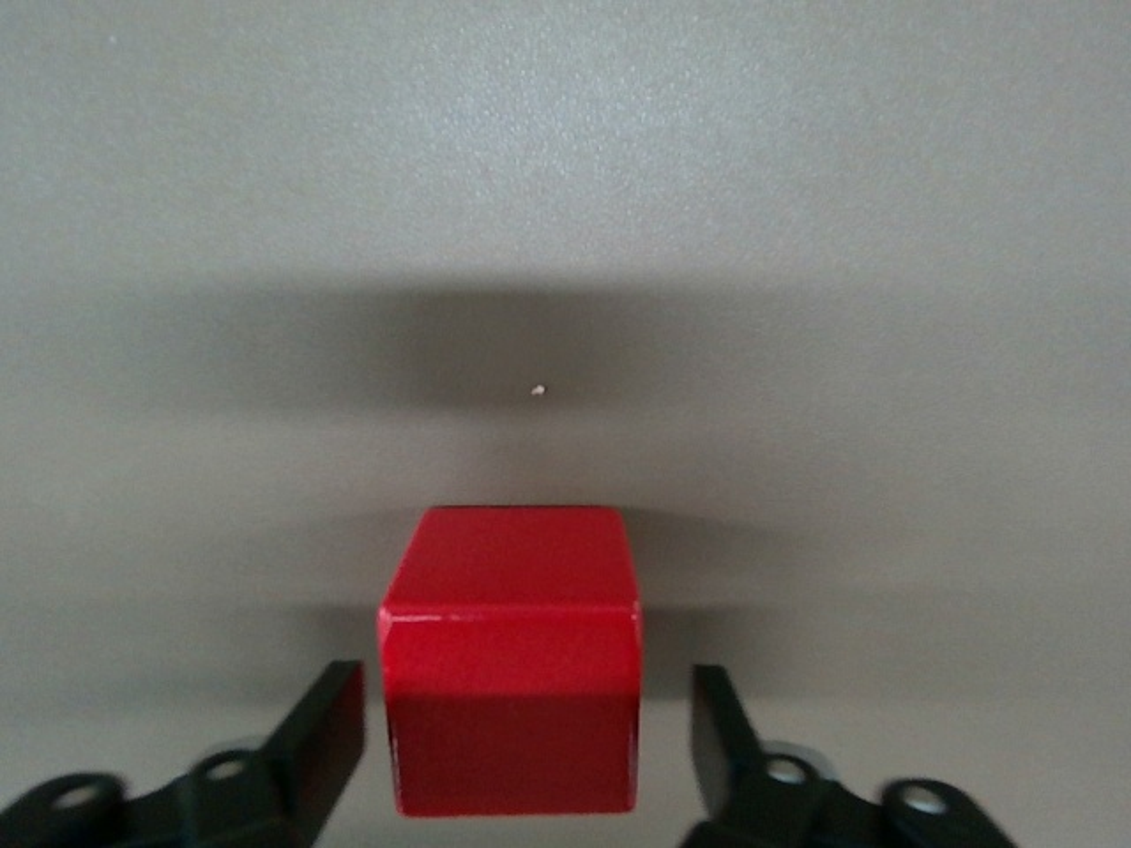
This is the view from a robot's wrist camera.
### From this photo, how wide is the red block? In cm, please. Answer in JSON.
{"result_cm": 4.9}

